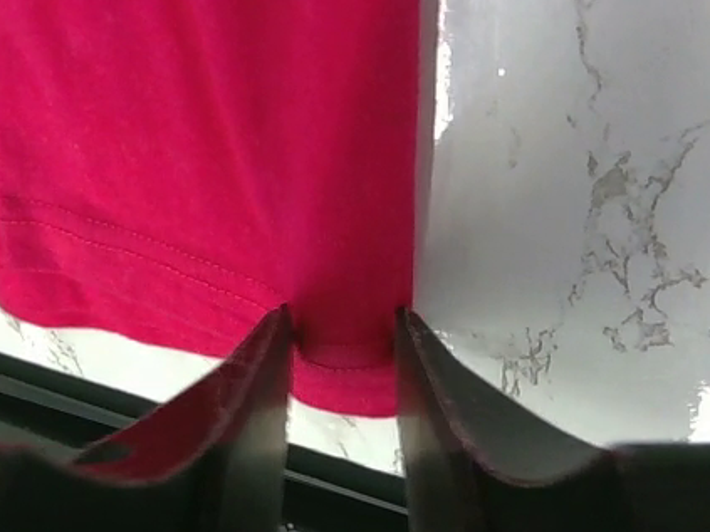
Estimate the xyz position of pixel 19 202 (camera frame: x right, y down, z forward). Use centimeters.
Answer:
(-9.5, -1.8, 18.3)

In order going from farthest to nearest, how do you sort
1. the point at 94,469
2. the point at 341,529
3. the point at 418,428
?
the point at 341,529 → the point at 418,428 → the point at 94,469

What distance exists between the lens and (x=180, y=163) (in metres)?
0.15

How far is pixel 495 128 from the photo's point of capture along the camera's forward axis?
12.2 centimetres

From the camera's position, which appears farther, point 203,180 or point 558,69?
point 203,180

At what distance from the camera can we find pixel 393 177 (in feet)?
0.43

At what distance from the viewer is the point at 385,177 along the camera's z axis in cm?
13.1

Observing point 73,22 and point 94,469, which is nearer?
point 94,469

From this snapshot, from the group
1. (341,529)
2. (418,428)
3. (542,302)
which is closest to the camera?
(418,428)

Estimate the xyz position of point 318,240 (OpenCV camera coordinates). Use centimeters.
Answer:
(-0.8, -0.5, 14.1)

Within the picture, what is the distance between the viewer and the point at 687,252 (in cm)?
11.8

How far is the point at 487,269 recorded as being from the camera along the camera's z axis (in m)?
0.14

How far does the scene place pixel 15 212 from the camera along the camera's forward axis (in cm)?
18.5

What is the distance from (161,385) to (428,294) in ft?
0.34

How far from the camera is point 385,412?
0.16m

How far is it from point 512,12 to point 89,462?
0.09m

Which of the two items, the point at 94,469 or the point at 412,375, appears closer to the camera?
the point at 94,469

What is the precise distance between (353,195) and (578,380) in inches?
2.45

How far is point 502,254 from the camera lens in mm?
134

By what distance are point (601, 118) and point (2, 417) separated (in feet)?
0.84

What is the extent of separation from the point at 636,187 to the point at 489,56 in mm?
35

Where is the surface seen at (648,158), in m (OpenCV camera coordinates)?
(0.051, -0.019, 0.113)

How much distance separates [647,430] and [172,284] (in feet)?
0.39
